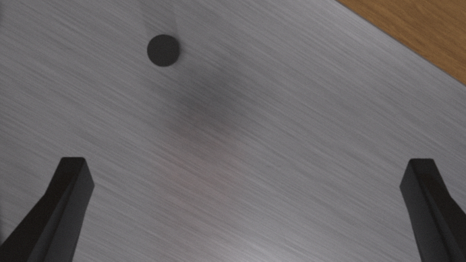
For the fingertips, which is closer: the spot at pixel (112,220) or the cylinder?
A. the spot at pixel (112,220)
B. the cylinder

B.

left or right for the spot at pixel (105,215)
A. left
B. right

A.

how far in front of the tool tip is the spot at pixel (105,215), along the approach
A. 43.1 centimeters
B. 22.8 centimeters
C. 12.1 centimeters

C.

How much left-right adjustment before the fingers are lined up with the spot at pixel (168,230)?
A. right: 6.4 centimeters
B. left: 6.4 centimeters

B.

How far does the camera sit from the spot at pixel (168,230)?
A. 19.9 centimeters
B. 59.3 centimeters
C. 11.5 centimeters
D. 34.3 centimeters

D.

